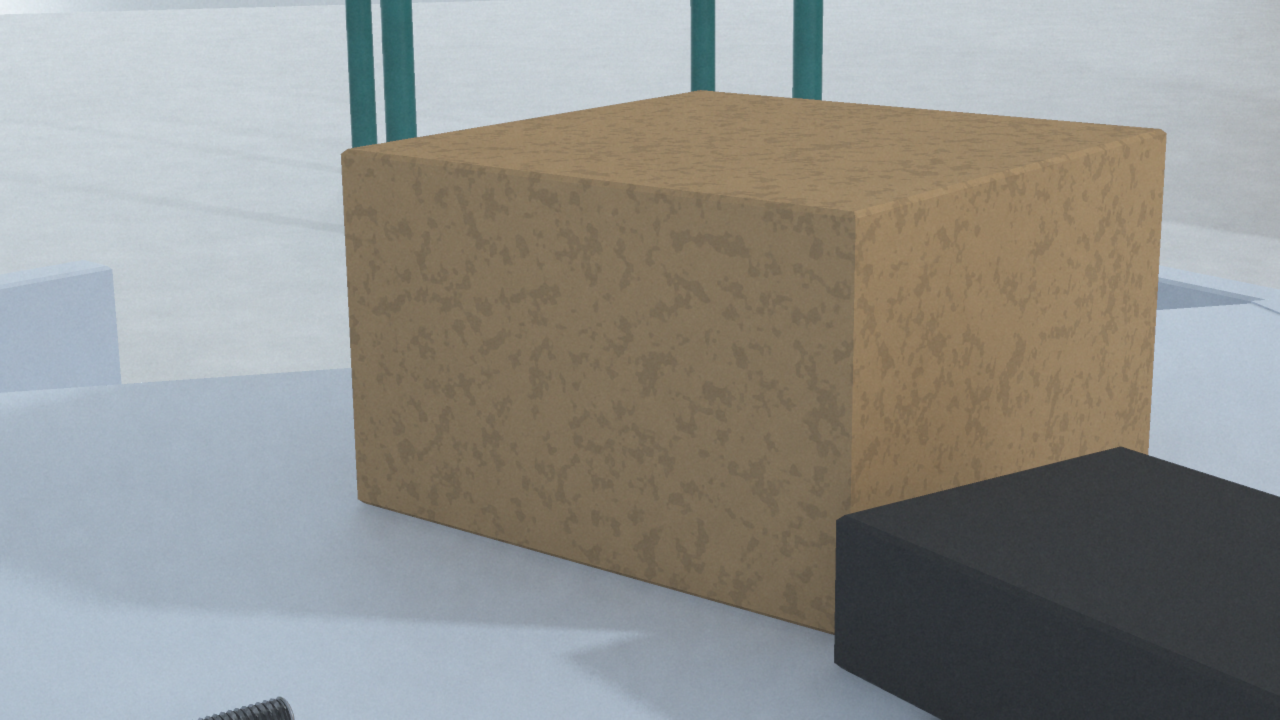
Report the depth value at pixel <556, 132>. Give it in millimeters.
344
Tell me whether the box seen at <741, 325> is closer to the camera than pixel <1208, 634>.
no
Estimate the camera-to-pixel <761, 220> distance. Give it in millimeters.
276
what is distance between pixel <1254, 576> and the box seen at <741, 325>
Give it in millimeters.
79
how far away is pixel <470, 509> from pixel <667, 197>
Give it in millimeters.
70
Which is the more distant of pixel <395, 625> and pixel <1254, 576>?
pixel <395, 625>
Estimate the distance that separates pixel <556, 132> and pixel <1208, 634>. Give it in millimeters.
160
